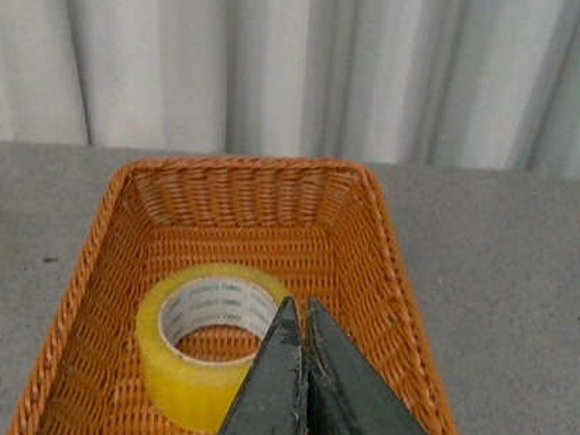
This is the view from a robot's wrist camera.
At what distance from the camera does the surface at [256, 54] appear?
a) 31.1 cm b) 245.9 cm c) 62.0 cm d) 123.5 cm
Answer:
c) 62.0 cm
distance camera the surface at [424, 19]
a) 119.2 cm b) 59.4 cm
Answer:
b) 59.4 cm
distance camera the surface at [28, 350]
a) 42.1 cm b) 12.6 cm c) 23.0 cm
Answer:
a) 42.1 cm
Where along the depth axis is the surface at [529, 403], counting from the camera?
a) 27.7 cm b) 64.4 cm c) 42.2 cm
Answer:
c) 42.2 cm
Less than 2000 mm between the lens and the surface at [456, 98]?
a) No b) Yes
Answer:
b) Yes
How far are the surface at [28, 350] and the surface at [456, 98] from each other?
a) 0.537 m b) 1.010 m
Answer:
a) 0.537 m
